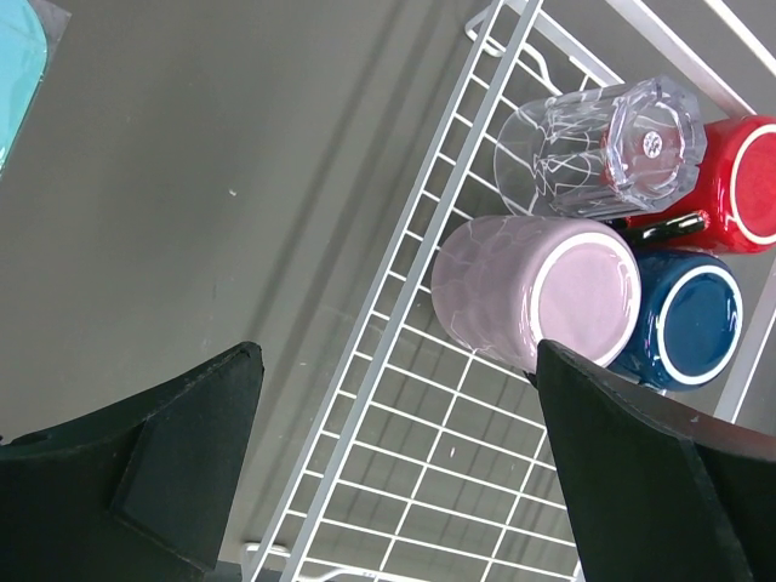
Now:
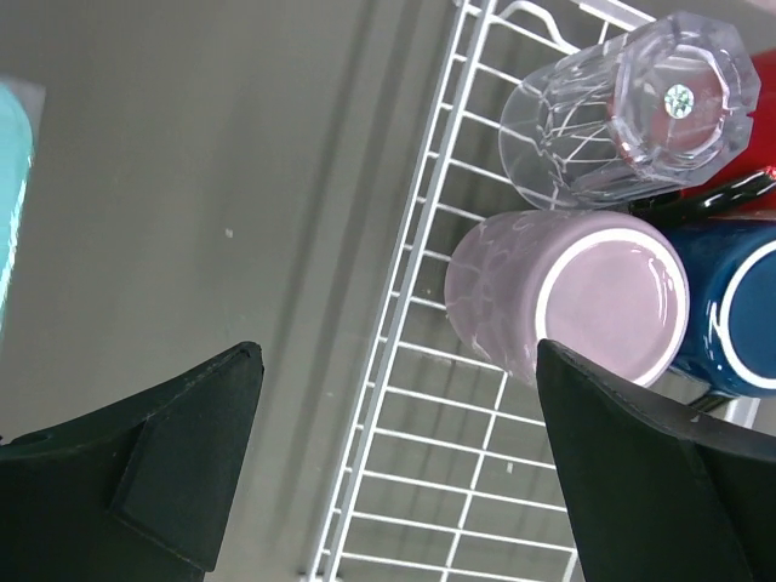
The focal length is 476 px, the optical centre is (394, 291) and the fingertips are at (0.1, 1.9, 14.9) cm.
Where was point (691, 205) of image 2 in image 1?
[637, 233]
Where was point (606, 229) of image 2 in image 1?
[590, 233]
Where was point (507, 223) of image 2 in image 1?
[496, 224]
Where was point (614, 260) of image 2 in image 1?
[592, 259]
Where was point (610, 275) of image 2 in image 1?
[588, 272]
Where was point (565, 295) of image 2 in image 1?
[554, 282]
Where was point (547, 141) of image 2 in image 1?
[541, 160]
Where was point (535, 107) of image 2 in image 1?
[530, 132]
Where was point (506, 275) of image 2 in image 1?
[504, 263]
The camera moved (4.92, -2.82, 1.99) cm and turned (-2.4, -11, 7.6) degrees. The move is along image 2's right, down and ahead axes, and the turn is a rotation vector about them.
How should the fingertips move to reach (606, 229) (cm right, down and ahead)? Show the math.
In image 1: (590, 233)
Lens distortion: small
Without the rotation = (590, 233) rotated by (2.4, 11, -7.6) degrees = (697, 170)
Shift in x = 697 - 606 = 91 px
Pixels from centre = 697 - 394 = 303 px
Depth = (focal length * move right - pixels from centre * move ahead) / shift = (476 * 4.92 - 303 * 1.99) / 91 = (2341.92 - 602.97) / 91 = 1738.95 / 91 = 19.1 cm
Right of the camera = (x - centre x) * depth / focal length = (606 - 394) * 19.1 / 476 = 8.5 cm
Down from the camera = (y - centre y) * depth / focal length = (229 - 291) * 19.1 / 476 = -2.5 cm
From the fingertips = (right, down, depth) - fingertips = (8.5, -2.5, 19.1) - (0.1, 1.9, 14.9) = (8.4, -4.4, 4.2) cm
If I closed now, would that point be between the fingertips? no
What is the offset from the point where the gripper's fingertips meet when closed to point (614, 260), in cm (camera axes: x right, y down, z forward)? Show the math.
In image 1: (592, 259)
Lens distortion: small
Without the rotation = (592, 259) rotated by (2.4, 11, -7.6) degrees = (703, 199)
Shift in x = 703 - 614 = 89 px
Pixels from centre = 703 - 394 = 309 px
Depth = (focal length * move right - pixels from centre * move ahead) / shift = (476 * 4.92 - 309 * 1.99) / 89 = (2341.92 - 614.91) / 89 = 1727.01 / 89 = 19.4 cm
Right of the camera = (x - centre x) * depth / focal length = (614 - 394) * 19.4 / 476 = 9.0 cm
Down from the camera = (y - centre y) * depth / focal length = (260 - 291) * 19.4 / 476 = -1.3 cm
From the fingertips = (right, down, depth) - fingertips = (9.0, -1.3, 19.4) - (0.1, 1.9, 14.9) = (8.9, -3.2, 4.5) cm
If I closed now, would that point be between the fingertips? no
